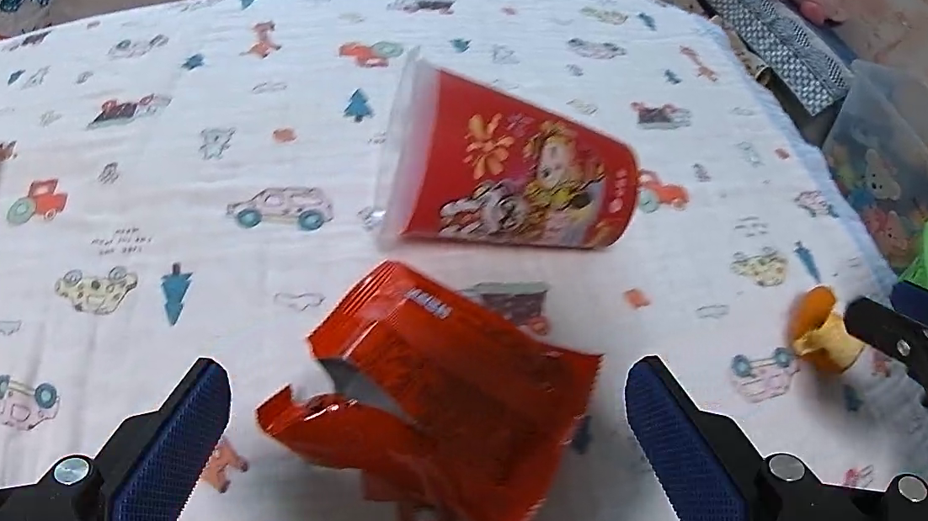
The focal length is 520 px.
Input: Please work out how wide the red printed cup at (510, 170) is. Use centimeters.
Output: I'd say 6.4 cm.
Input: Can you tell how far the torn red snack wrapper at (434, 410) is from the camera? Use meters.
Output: That's 0.180 m.
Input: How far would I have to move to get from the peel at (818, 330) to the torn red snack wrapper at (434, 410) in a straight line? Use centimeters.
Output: Roughly 21.0 cm.
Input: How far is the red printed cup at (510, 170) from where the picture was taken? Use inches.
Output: Its depth is about 8.3 in.
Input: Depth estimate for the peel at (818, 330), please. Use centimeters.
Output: 21.4 cm or so.
